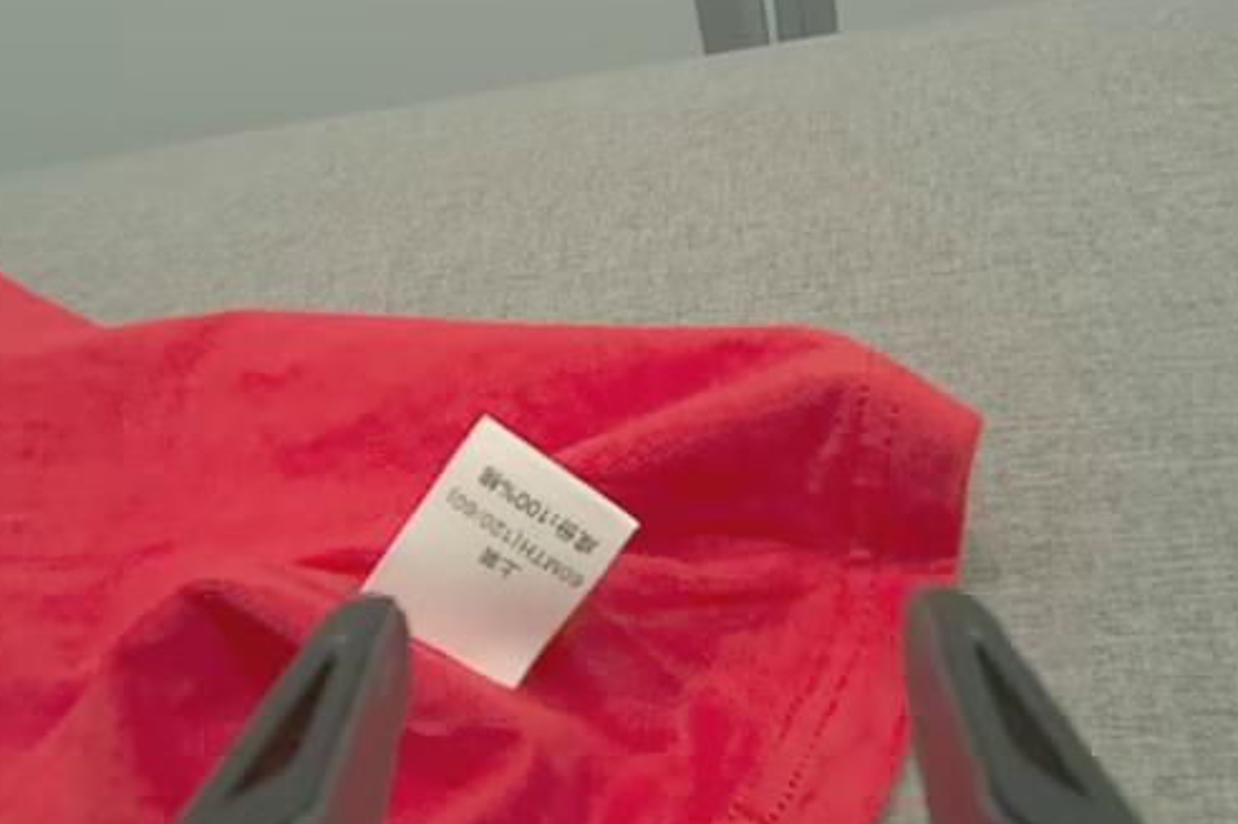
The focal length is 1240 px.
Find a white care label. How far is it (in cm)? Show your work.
Position in the image: (513, 537)
Opposite edges: (433, 647), (561, 468)
Size in pixels = sqrt((561 - 433)^2 + (647 - 468)^2) = 220 px
True size ≈ 3.0 cm
Depth = focal length * true size / size in pixels = 1240 * 3.0 / 220 = 16.9 cm
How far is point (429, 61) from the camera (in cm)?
70.0
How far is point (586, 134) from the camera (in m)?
0.35
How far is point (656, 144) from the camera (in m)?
0.34
